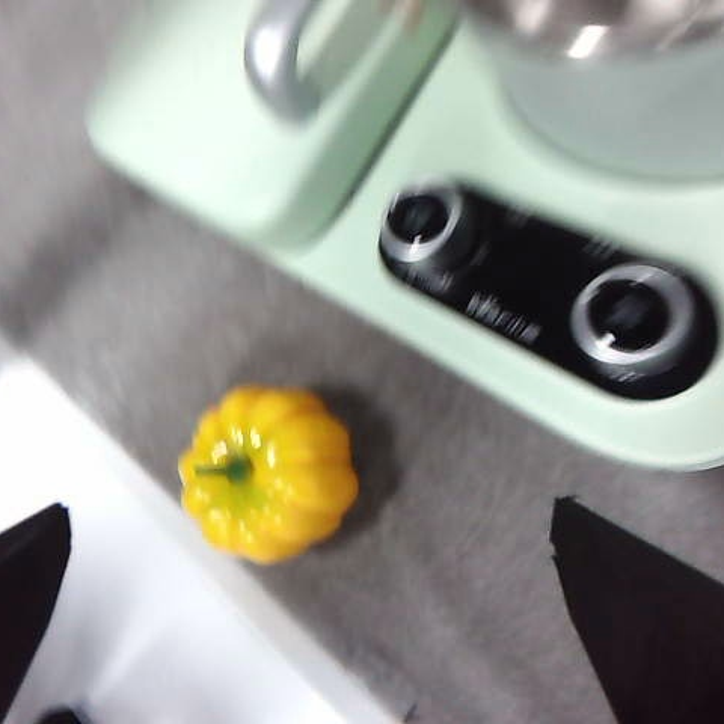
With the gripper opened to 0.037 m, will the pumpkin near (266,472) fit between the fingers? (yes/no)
No
